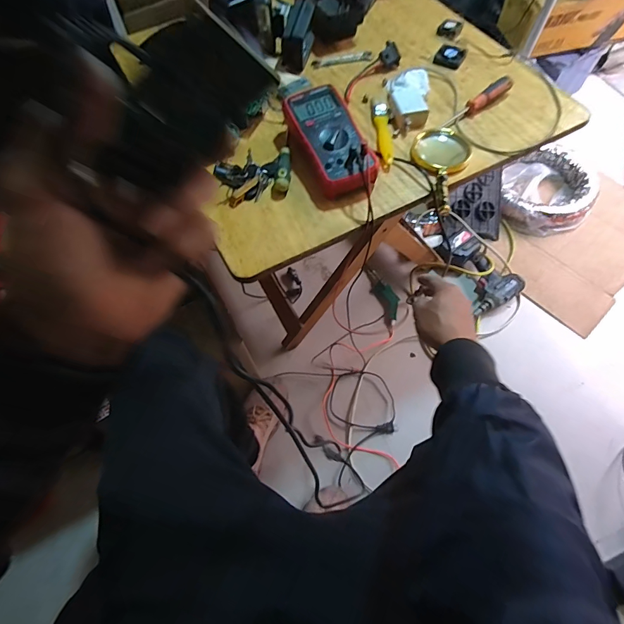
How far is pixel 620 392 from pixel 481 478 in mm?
925

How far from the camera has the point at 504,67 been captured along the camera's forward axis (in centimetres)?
67.7

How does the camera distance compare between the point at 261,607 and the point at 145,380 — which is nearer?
the point at 261,607

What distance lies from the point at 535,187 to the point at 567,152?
164mm

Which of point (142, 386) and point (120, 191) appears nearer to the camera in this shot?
point (120, 191)

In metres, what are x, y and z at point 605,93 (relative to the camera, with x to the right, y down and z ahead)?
(1.149, -0.853, 1.452)

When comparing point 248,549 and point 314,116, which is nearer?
point 248,549

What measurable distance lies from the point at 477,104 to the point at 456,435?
550 mm

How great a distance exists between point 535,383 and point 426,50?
0.855 meters

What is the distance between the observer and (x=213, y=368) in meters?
0.512

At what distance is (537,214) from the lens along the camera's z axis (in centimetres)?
112.9

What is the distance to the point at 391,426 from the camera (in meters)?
0.922

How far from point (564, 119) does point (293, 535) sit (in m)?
0.741

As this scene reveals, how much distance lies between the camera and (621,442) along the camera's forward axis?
0.895 meters

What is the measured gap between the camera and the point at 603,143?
4.248 feet

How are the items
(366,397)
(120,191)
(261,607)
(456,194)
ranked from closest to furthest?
(120,191) → (261,607) → (366,397) → (456,194)

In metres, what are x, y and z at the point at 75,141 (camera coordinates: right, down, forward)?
(-0.103, -0.074, 0.162)

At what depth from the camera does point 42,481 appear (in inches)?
9.03

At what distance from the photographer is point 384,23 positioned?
763mm

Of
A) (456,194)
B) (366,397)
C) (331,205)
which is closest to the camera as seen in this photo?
(331,205)

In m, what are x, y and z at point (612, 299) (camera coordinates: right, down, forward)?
(0.862, -0.037, 1.066)

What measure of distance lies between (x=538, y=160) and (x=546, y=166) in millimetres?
37

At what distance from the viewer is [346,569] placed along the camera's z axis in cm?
41.8
